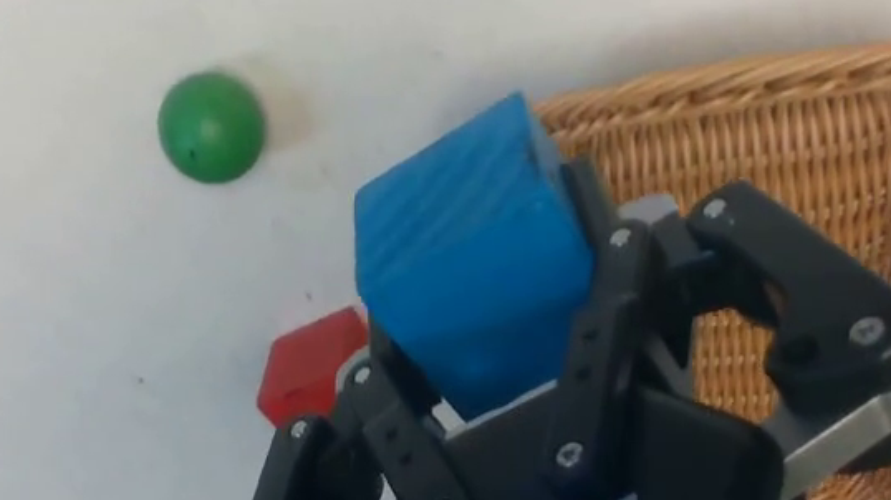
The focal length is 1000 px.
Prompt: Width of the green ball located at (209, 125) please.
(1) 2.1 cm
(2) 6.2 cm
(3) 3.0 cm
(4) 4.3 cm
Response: 4

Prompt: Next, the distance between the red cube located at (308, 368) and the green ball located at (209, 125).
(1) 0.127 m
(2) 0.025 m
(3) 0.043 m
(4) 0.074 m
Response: 1

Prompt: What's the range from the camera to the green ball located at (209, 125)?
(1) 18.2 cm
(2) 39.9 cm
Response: 2

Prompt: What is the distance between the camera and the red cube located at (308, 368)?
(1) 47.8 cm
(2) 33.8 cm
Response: 1

